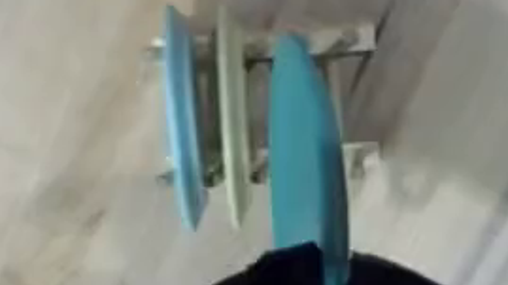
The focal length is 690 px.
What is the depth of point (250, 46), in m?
0.390
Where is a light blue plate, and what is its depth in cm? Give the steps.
Location: (176, 36)
Edge pixels: (171, 6), (193, 229)
Apparent span = √((193 - 171)² + (229 - 6)²) = 224 px
True span ≈ 10.3 cm
Distance = focal length · true span / apparent span = 690 · 10.3 / 224 = 31.7 cm
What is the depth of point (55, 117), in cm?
42.0
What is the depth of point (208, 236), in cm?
43.4
